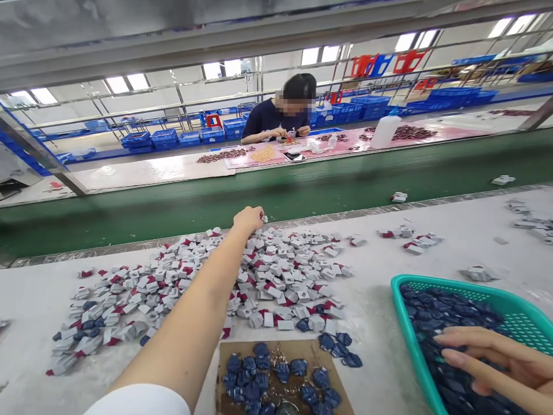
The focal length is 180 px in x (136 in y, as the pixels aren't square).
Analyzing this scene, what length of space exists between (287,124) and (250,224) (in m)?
1.121

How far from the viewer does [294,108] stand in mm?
1135

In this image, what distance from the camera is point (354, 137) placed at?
114.5cm

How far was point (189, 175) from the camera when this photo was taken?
2.478 feet

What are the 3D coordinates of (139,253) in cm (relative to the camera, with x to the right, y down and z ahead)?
(-34.6, 15.7, 39.2)

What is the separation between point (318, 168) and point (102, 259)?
860mm

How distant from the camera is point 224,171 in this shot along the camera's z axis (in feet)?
2.632

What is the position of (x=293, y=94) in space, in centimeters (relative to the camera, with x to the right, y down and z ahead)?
(7.3, -72.4, 94.0)

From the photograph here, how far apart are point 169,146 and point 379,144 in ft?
11.957

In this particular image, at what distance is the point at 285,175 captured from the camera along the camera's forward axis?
0.782m

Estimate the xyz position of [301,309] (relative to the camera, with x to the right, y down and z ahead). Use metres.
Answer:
(0.038, 0.218, 0.309)

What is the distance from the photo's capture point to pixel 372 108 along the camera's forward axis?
4.166 metres

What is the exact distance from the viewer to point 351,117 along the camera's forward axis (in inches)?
163.82

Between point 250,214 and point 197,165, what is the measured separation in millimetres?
642

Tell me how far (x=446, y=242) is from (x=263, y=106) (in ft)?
3.877

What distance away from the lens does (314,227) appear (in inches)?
19.53

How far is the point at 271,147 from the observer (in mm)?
1066
